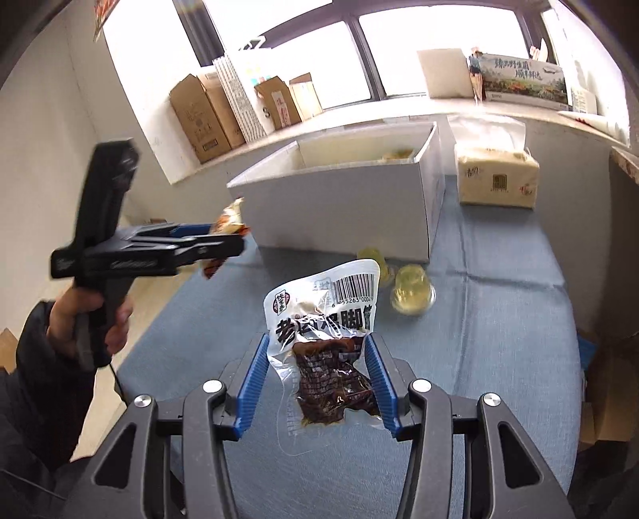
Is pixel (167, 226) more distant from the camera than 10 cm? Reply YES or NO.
YES
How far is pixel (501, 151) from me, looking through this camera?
24.9 cm
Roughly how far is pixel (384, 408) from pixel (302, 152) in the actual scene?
49.9 cm
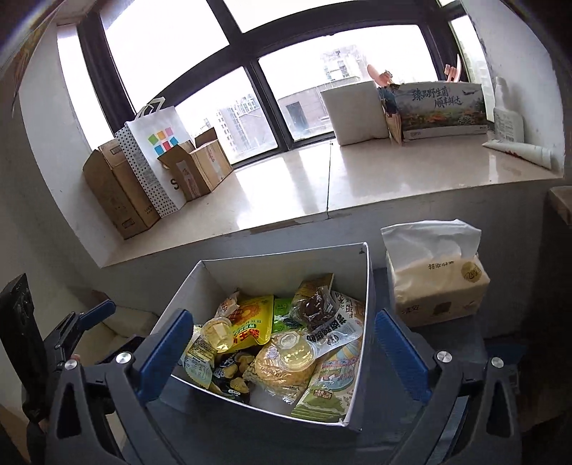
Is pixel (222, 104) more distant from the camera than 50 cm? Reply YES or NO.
YES
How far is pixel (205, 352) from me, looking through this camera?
26.7 cm
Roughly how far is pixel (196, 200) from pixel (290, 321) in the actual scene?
60.9 cm
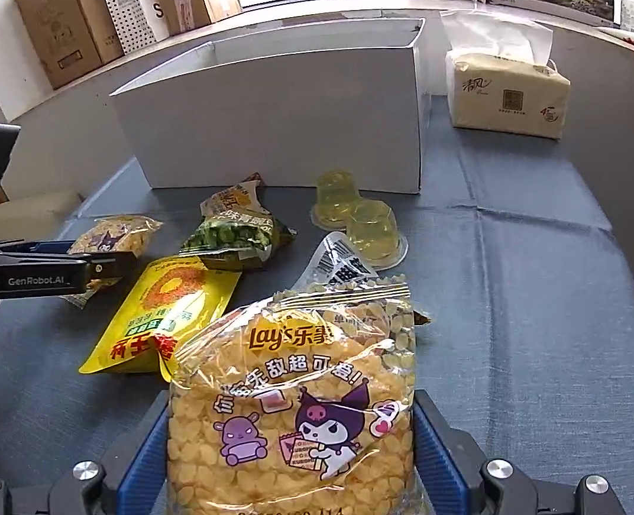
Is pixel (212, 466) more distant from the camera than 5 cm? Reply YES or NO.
YES
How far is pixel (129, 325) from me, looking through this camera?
20.6 cm
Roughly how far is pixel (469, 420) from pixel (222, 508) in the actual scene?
12.3 cm
